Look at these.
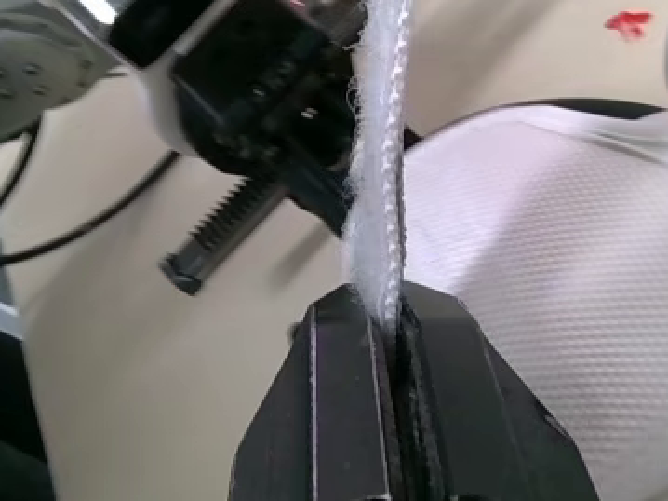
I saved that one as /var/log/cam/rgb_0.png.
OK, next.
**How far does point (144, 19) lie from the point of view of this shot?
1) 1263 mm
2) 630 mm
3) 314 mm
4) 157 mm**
4)

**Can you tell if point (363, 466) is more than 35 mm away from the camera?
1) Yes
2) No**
1)

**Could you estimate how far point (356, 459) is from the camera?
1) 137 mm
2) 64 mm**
2)

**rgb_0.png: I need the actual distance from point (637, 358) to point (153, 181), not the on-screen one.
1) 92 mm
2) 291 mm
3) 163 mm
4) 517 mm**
2)

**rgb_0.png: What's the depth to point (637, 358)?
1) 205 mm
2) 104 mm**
2)

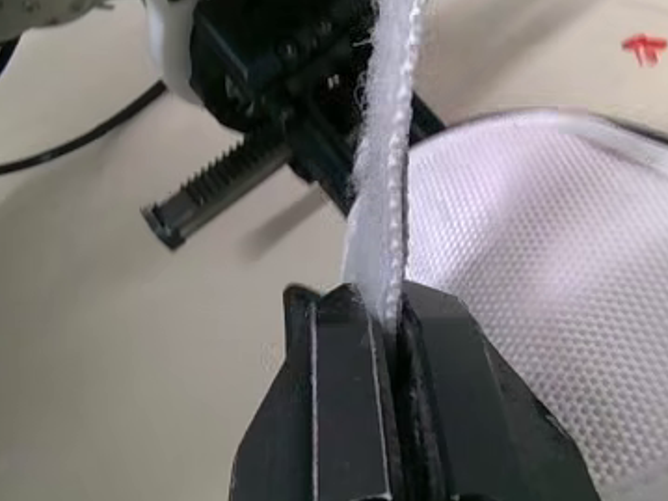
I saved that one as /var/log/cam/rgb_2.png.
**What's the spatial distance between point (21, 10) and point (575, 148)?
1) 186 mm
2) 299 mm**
1)

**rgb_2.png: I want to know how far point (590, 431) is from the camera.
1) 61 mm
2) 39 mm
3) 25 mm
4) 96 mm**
4)

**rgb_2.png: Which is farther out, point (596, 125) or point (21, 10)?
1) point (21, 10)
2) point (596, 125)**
1)

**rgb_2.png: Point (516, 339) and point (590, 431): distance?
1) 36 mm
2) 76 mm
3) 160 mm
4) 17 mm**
4)

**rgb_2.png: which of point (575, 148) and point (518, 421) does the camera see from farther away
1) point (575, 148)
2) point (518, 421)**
1)

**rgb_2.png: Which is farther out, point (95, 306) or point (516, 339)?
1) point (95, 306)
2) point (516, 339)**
1)

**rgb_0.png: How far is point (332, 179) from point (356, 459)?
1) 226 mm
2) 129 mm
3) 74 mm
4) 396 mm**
2)

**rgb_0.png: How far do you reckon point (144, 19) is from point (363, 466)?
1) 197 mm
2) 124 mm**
2)

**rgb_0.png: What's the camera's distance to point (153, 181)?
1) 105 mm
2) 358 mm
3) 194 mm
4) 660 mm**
2)

